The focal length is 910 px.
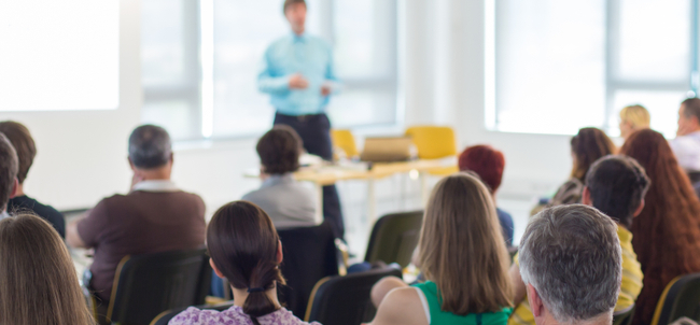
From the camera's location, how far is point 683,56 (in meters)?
8.52

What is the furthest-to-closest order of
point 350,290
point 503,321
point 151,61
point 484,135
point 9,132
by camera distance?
point 484,135 > point 151,61 > point 9,132 > point 350,290 > point 503,321

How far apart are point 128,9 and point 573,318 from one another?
5.50 meters

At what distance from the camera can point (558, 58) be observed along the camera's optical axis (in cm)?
936

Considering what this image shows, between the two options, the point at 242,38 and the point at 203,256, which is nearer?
the point at 203,256

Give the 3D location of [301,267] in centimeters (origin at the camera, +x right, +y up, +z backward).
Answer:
(-18, -40, -347)

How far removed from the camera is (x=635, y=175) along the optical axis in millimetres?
2891

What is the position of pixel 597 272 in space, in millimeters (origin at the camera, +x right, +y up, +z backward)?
(441, -197, -1606)

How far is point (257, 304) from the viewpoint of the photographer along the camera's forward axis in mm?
2093

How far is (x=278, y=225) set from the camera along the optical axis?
12.9 feet

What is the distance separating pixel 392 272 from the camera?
10.4 ft

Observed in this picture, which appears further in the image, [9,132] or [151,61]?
[151,61]

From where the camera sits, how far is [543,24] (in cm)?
939

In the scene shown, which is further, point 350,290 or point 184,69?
point 184,69

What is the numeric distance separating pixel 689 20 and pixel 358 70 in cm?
326

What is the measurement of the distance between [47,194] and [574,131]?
208 inches

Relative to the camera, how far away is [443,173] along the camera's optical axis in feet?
23.7

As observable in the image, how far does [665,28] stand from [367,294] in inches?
254

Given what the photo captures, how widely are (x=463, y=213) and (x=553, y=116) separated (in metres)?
7.25

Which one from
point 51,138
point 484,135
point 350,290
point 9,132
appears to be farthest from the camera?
point 484,135

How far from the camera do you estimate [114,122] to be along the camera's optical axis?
21.6 feet

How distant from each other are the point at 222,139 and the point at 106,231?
470 cm

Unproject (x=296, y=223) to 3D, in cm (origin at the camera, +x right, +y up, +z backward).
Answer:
(-24, -27, -408)
